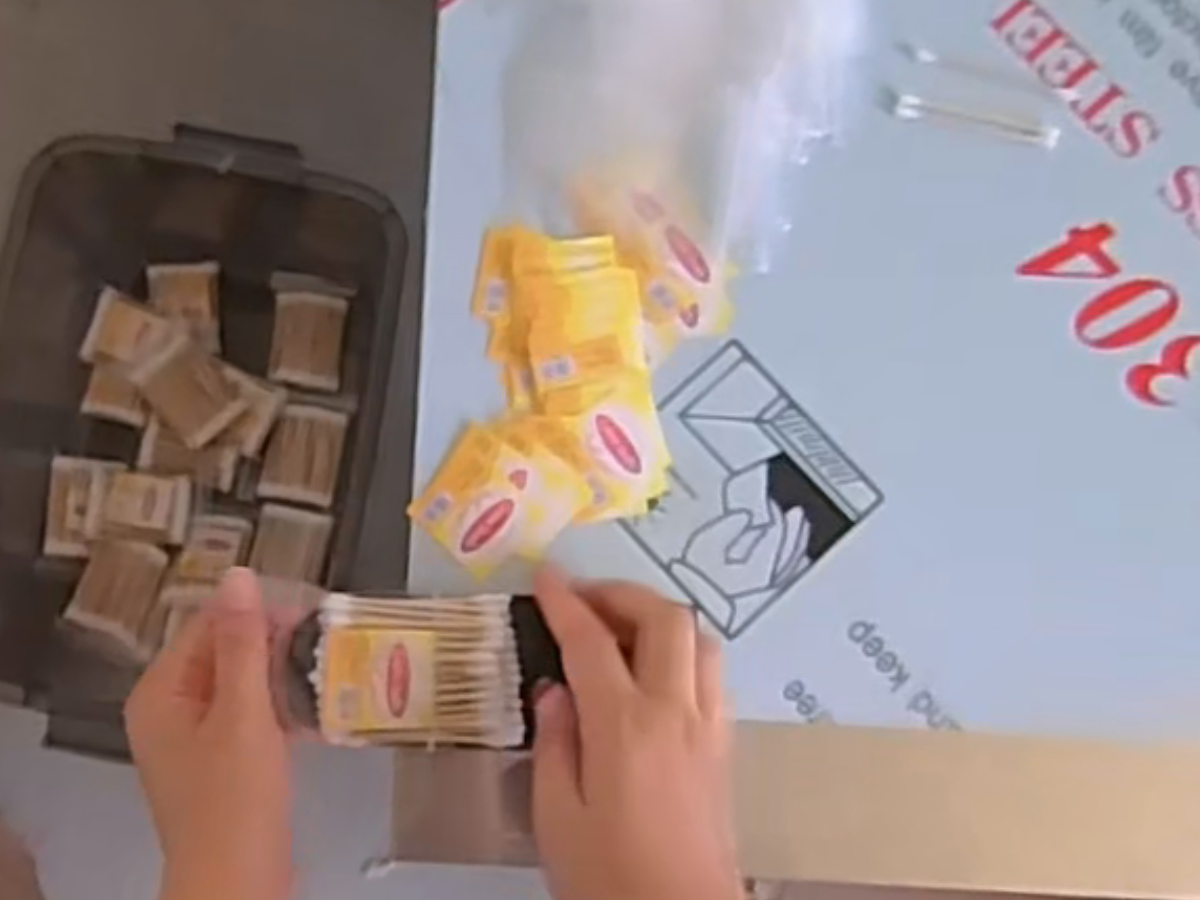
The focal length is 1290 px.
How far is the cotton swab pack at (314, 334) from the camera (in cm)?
98.9
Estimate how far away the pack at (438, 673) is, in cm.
51.8
